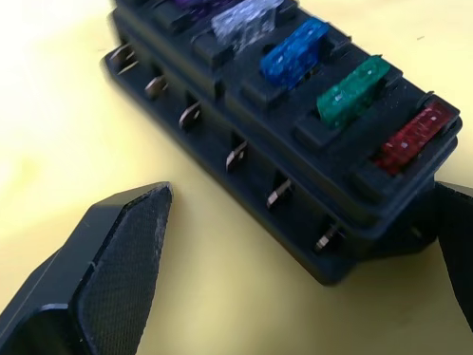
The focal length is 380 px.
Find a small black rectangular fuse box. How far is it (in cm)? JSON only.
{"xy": [308, 177], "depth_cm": 8.2}
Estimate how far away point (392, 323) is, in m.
0.090
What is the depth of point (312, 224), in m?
0.091
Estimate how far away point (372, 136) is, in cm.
8.3
